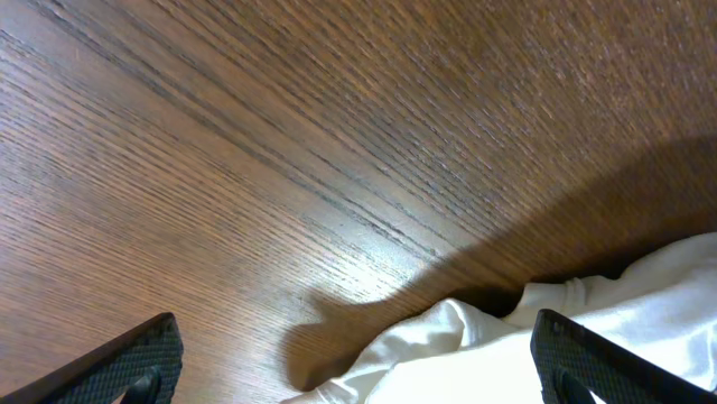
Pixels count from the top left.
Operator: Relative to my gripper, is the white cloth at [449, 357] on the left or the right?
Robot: right
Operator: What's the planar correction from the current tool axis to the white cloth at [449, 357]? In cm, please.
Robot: right 3.6 cm, then down 4.3 cm
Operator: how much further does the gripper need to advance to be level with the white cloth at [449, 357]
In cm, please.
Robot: 2.9 cm
